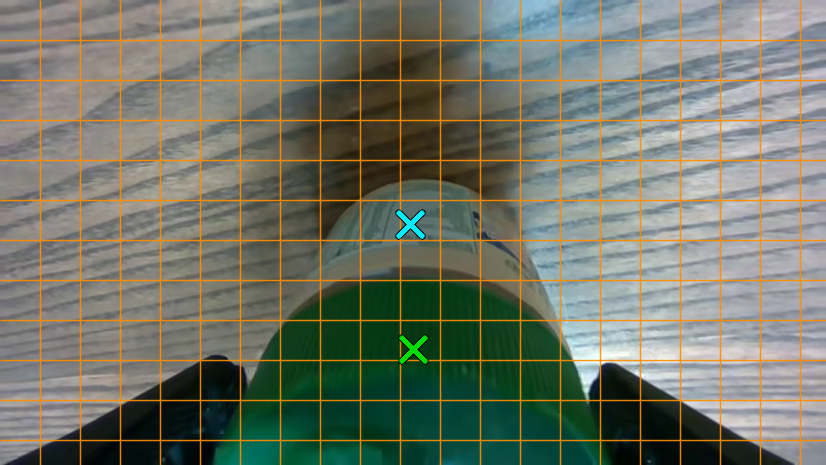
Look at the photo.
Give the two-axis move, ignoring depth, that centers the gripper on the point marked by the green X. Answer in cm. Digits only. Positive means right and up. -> +0.1, +3.0
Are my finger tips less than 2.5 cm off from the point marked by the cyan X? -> No
